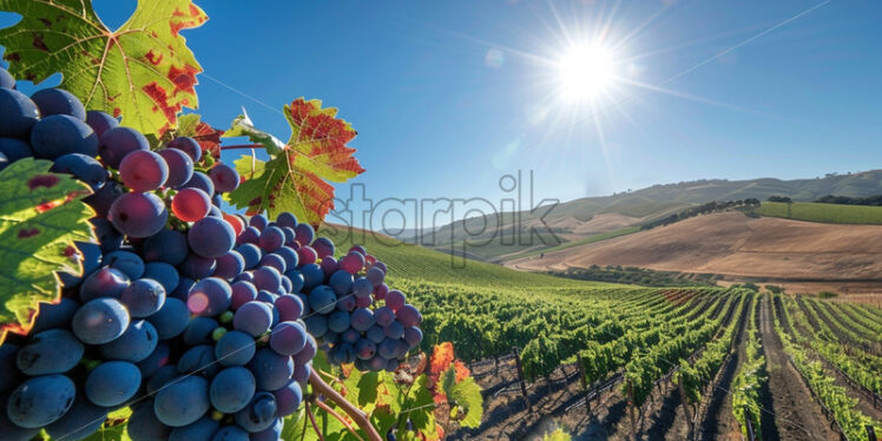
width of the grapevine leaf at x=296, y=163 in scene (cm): 7.6
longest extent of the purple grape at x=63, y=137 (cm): 1.9
